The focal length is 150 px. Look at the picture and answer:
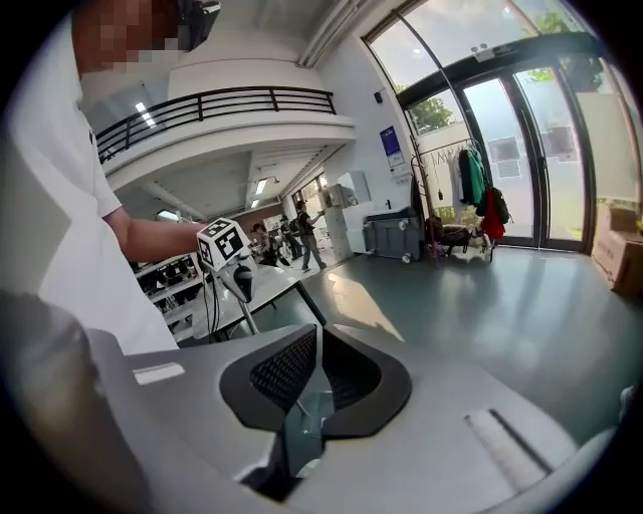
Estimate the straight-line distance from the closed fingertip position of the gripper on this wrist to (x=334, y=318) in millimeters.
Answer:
1524

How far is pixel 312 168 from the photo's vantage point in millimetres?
4011

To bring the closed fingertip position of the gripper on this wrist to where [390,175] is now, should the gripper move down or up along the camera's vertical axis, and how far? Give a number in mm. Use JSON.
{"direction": "up", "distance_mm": 1408}

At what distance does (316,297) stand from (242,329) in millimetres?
1053

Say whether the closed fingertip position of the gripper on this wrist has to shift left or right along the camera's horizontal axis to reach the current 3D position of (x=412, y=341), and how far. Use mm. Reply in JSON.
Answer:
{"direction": "right", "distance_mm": 673}

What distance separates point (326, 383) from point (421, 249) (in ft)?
6.967

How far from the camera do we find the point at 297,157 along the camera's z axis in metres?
3.378

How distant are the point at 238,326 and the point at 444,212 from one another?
3.328 metres

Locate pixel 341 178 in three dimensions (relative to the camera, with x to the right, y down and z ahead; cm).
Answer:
(40.8, -156.5, 299.5)

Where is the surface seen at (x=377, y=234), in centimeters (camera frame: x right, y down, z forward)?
(99.9, -32.9, 263.2)

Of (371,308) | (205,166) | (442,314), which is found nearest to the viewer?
(442,314)

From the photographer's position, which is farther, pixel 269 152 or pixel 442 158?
pixel 269 152

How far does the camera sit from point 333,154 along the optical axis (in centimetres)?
329.9

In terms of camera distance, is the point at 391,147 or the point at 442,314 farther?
the point at 391,147

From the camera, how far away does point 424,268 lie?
1.814 metres

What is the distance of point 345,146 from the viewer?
288.6 cm

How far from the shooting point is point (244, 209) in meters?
5.079

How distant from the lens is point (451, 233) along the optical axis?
1799 mm

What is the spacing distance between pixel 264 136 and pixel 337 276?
94.85 inches

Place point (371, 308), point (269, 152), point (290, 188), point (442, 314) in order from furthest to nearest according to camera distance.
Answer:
point (290, 188) → point (269, 152) → point (371, 308) → point (442, 314)

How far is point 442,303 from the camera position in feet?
3.754

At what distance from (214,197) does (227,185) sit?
783 mm

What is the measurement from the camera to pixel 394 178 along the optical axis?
91.50 inches

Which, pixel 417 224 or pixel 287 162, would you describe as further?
pixel 287 162

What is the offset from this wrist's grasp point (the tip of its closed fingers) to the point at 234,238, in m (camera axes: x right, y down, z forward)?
(-0.158, -0.080, 0.158)

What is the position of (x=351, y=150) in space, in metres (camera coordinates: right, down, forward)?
(0.620, -2.159, 2.819)

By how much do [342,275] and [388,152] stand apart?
7.360 ft
